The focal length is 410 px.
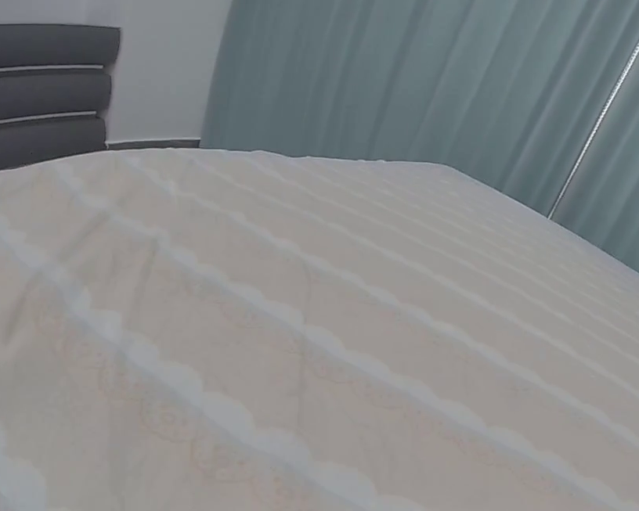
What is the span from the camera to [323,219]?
1.322ft

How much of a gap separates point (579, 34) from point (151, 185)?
4.376ft

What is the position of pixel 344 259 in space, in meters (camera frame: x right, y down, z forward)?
(0.020, 0.003, 0.330)

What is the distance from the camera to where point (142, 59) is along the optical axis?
1.781m

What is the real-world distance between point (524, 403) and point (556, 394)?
0.123ft

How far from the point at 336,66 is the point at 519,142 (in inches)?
30.69

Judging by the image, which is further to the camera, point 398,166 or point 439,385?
point 398,166

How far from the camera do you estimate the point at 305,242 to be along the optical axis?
13.40 inches

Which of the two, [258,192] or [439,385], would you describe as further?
[258,192]

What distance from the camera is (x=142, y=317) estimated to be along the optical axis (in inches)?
8.12

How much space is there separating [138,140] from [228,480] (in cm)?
211.6

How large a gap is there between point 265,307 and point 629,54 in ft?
4.560

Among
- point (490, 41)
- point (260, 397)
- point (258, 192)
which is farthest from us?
point (490, 41)

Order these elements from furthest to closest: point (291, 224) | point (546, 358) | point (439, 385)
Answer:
point (291, 224), point (546, 358), point (439, 385)

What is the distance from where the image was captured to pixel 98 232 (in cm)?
27.6

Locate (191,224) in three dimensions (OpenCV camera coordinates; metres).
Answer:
(-0.096, -0.025, 0.320)

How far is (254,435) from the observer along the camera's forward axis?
0.151 metres

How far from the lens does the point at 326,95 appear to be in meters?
1.695

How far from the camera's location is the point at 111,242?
26.9 centimetres

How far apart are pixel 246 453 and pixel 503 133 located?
1.399m

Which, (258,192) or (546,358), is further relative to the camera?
(258,192)

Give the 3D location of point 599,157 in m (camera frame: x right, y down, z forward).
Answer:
(0.839, -0.366, 1.113)

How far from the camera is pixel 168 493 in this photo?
0.121m
